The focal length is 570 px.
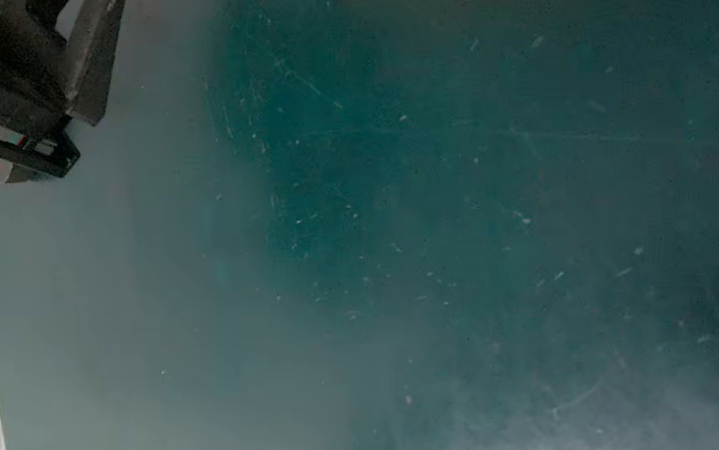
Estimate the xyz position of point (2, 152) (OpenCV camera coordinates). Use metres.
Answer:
(-0.134, -0.025, 0.199)

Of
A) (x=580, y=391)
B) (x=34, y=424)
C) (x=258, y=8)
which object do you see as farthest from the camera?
(x=34, y=424)

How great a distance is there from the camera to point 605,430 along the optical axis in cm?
15.0

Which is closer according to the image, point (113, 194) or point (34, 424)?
point (113, 194)

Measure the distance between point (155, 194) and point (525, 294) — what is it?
0.205 m

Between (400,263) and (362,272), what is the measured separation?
0.017 metres

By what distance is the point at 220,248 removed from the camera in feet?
0.843

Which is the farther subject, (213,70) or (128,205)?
(128,205)

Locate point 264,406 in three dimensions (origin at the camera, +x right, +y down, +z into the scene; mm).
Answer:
(-43, 75, 243)

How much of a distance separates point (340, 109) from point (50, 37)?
0.116 meters

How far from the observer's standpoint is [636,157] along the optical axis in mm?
143

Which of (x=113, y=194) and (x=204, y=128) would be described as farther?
(x=113, y=194)

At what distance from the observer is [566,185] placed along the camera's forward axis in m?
0.154

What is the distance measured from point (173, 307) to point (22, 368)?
1.032 ft

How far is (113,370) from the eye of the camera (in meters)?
0.350

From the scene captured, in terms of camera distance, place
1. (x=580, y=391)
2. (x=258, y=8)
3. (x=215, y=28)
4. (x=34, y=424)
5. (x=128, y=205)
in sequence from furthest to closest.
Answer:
(x=34, y=424), (x=128, y=205), (x=215, y=28), (x=258, y=8), (x=580, y=391)

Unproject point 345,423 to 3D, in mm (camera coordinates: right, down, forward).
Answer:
(-6, 70, 210)

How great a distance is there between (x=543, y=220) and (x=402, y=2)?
7.5cm

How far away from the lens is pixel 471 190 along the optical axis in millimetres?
171

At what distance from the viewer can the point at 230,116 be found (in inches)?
9.64

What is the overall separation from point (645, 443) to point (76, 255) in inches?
14.12

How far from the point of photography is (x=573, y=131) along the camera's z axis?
152 millimetres

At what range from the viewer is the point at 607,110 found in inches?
5.76
